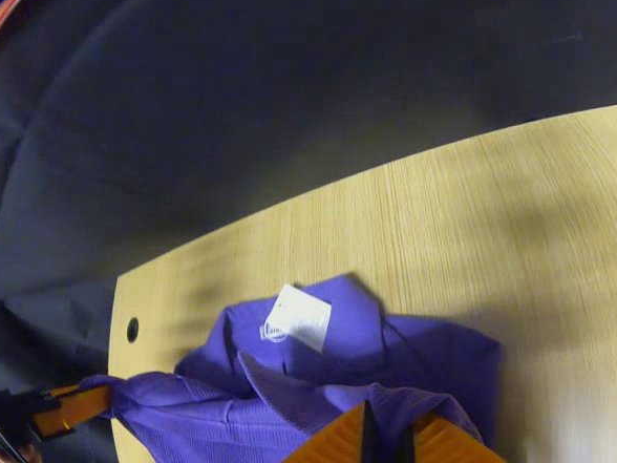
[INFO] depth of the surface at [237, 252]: 18.3 inches
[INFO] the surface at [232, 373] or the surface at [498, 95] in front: The surface at [498, 95]
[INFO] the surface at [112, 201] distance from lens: 13.6 inches
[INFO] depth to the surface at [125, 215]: 15.3 inches
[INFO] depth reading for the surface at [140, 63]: 6.8 inches
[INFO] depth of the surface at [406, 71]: 8.5 inches
